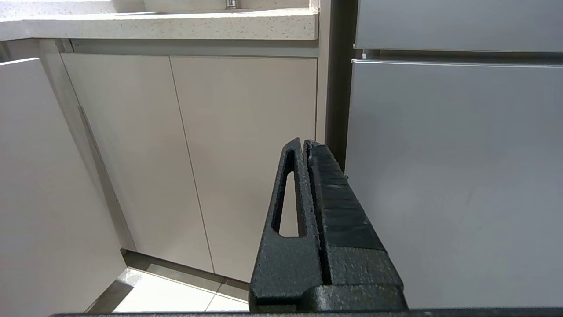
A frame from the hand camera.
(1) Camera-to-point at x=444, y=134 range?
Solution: 420 millimetres
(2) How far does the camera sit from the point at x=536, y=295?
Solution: 488 millimetres
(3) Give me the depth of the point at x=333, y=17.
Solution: 474 millimetres
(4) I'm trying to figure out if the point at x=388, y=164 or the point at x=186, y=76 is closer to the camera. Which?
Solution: The point at x=388, y=164
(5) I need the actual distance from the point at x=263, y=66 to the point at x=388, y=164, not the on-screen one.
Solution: 292 millimetres
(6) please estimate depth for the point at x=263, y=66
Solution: 542 millimetres
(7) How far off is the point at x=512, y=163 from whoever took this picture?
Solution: 406 millimetres
